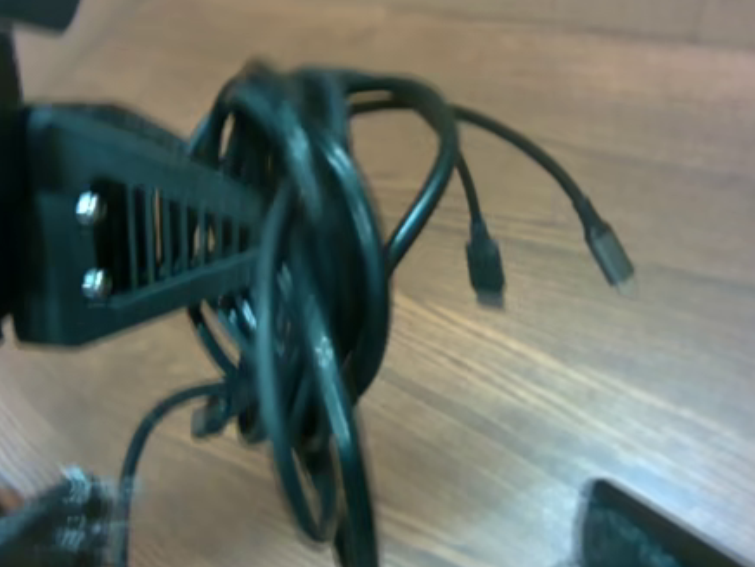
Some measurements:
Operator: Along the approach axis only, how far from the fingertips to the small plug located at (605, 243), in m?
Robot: 0.383 m
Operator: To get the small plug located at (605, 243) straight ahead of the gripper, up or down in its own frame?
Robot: Down
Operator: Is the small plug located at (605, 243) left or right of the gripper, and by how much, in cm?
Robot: Right by 21.3 cm
